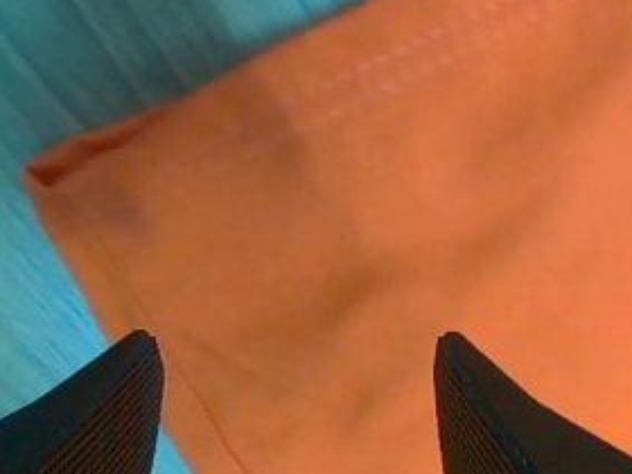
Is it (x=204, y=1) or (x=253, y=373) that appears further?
(x=253, y=373)

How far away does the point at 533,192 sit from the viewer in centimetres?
19.2

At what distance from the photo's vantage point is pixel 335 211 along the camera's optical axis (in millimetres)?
185

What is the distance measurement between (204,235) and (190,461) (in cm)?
5.8

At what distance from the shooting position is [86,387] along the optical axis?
11.9 centimetres

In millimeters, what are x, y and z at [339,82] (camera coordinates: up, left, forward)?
(30, -5, 173)

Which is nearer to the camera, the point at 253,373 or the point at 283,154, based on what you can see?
the point at 283,154

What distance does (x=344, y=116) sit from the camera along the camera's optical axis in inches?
6.94

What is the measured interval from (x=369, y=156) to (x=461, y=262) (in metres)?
0.034

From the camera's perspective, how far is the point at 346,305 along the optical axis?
0.643ft

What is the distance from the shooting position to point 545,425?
10.2 cm

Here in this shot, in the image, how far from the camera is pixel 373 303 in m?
0.197

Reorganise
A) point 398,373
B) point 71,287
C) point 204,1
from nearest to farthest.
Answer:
point 204,1
point 71,287
point 398,373

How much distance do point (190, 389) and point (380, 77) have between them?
8.0 cm

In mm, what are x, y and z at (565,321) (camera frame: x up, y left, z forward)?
(-20, -60, 210)

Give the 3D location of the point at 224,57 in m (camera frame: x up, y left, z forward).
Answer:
(0.034, 0.017, 0.167)

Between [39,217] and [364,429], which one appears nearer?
[39,217]

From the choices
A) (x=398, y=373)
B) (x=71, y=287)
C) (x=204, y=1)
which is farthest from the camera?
(x=398, y=373)

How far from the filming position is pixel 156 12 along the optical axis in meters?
0.161

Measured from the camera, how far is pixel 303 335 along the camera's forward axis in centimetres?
19.7

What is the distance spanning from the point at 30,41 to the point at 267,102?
0.045 meters

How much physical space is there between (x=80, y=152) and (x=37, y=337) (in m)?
0.043
